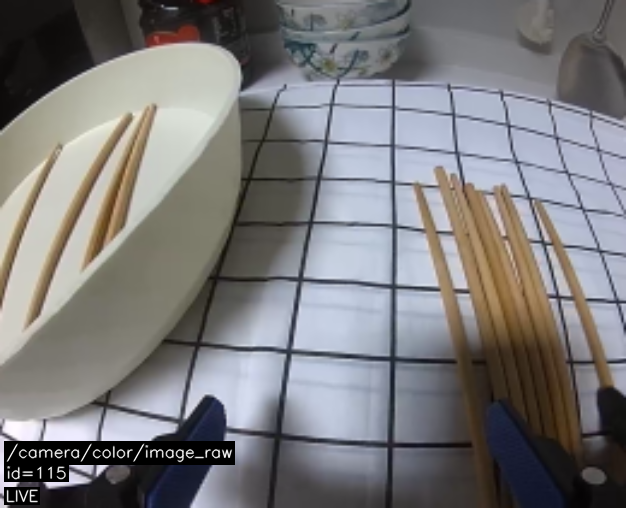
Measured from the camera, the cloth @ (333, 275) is 180 millimetres away.
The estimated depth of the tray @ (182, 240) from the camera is 133 millimetres.
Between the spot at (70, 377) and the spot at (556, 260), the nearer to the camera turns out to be the spot at (70, 377).
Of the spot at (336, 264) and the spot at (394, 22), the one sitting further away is the spot at (394, 22).
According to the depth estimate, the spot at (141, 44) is 358 millimetres from the camera.
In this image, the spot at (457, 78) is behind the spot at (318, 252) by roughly 135 millimetres.
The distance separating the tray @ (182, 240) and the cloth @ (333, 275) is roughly 79 millimetres.
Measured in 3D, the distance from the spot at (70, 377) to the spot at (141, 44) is 421 millimetres.
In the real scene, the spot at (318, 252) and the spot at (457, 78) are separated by 274 millimetres, point to point.
